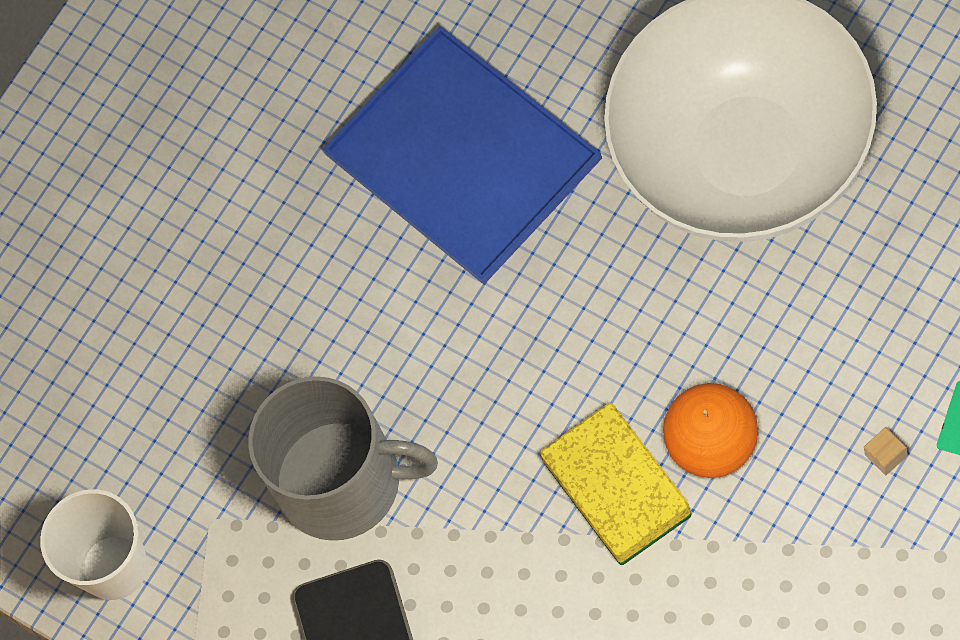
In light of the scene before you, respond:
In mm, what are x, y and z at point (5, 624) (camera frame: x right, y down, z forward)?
(-456, 293, 3586)

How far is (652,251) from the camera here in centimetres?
275.4

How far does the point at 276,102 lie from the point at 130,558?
39.7 cm

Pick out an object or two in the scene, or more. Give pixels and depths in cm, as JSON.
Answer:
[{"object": "bowl", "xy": [740, 116], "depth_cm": 277.7}, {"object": "tray", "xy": [462, 154], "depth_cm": 280.1}]

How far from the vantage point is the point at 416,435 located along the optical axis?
273.1 centimetres

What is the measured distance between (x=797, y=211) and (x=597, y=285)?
0.157 metres

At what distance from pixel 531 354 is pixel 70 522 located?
35.8 cm

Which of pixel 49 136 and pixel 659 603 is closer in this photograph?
pixel 659 603

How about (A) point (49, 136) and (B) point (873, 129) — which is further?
(A) point (49, 136)

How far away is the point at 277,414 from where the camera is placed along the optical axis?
105.46 inches

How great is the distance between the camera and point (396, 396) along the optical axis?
108.05 inches

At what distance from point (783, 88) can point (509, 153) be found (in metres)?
0.210

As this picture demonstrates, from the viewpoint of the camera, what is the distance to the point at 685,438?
2639 millimetres

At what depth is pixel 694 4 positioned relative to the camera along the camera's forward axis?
2749 millimetres

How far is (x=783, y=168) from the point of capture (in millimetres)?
2758

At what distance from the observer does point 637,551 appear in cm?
266.6

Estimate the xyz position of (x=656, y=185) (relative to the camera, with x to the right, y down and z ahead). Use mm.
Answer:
(130, -99, 2747)
